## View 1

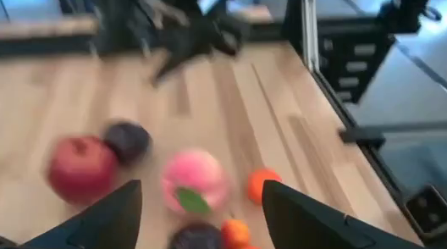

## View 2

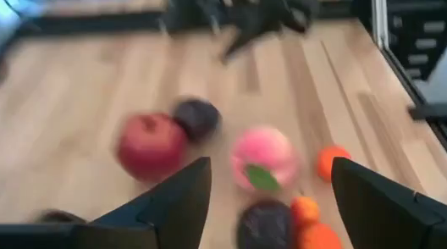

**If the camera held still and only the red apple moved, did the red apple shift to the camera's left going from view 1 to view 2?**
no

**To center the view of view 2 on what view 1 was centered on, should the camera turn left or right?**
right

